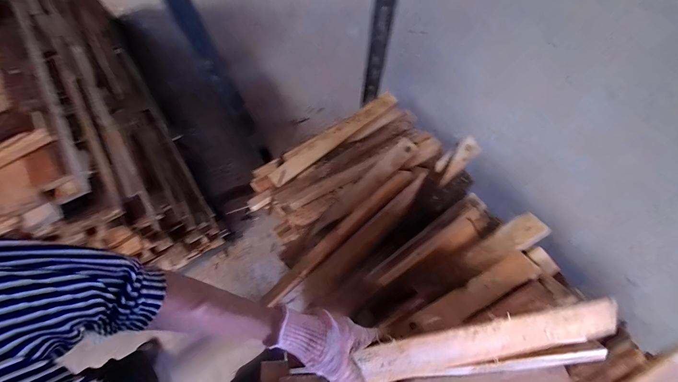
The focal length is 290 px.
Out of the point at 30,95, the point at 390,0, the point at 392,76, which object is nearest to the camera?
the point at 30,95

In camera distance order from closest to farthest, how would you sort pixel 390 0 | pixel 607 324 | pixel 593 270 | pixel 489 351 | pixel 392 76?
1. pixel 489 351
2. pixel 607 324
3. pixel 390 0
4. pixel 593 270
5. pixel 392 76

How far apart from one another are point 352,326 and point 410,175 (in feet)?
1.606

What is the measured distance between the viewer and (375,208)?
74.8cm

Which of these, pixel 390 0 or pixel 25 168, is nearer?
pixel 25 168

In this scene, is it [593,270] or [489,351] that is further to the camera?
[593,270]

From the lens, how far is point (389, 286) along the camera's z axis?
0.646 metres

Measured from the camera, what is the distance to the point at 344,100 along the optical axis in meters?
1.612

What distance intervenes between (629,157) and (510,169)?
0.460 metres

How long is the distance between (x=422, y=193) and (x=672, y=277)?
1167mm

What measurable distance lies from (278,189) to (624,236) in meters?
1.415

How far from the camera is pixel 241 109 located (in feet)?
4.757

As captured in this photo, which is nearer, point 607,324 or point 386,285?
point 607,324

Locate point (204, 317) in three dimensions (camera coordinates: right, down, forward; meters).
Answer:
(-0.151, 0.142, 0.328)

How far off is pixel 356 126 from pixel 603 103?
3.874ft

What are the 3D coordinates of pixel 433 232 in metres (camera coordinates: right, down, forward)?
(0.227, 0.098, 0.697)

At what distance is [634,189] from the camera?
1247 millimetres

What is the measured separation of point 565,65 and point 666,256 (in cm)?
89.5

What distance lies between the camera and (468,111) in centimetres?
145.2

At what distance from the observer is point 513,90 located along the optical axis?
1.399 meters

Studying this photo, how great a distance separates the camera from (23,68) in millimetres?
535

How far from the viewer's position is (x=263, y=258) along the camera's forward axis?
1.224 meters

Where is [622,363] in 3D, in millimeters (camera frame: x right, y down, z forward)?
(515, 313, 529)
